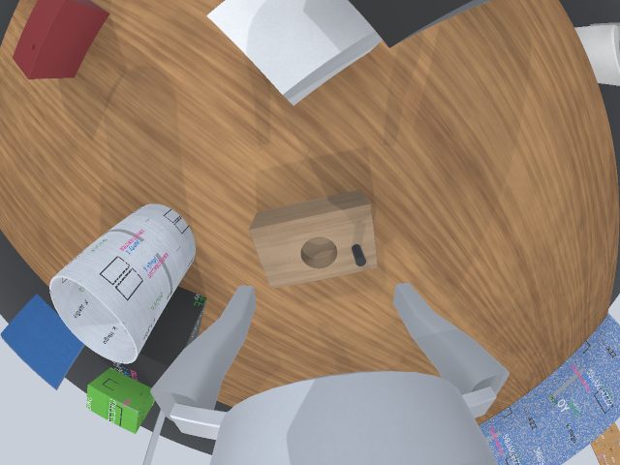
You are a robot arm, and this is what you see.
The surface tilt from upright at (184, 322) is 0°.
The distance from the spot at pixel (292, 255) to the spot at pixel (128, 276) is 10.6 cm.
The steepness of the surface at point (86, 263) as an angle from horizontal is 90°.
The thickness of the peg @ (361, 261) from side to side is 0.7 cm.
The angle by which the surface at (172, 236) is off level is 90°.
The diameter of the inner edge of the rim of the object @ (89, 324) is 6.8 cm.
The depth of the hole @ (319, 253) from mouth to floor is 1.2 cm.
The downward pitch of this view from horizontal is 64°.
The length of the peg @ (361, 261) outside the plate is 1.7 cm.
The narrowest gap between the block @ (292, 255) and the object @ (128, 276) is 6.0 cm.
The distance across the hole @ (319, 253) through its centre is 2.5 cm.
